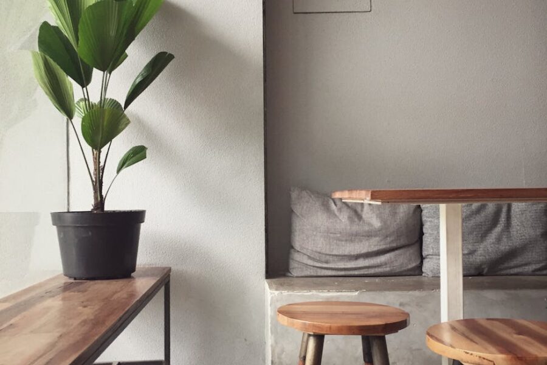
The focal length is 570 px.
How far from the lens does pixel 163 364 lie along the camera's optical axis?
2.44 m

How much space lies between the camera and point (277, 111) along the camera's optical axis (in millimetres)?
2904

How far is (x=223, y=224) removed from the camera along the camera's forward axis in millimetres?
2555

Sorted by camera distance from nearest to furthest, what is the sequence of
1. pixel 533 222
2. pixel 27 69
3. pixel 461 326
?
pixel 461 326 → pixel 27 69 → pixel 533 222

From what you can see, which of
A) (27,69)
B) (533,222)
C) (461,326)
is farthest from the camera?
(533,222)

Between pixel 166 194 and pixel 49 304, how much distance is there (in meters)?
1.01

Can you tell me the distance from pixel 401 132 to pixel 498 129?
1.68 feet

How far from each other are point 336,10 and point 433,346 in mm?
2082

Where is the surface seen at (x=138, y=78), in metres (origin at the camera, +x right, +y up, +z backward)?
(-0.54, 0.42, -2.29)

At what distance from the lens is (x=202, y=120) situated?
8.41ft

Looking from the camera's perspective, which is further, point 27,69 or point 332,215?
point 332,215

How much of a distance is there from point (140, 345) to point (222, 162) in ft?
2.89

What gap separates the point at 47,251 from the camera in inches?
95.4

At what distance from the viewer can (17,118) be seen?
6.78 feet

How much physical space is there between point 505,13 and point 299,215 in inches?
60.0

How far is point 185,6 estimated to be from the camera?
8.41 feet

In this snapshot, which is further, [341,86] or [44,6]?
[341,86]

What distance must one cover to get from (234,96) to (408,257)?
1095mm

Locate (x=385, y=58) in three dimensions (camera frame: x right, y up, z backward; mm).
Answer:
(575, 638, -2941)

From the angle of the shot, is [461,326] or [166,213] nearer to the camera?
[461,326]

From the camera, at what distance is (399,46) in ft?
9.66

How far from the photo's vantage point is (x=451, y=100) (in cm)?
296

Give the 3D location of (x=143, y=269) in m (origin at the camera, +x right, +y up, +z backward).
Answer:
(-0.55, -0.37, -2.41)
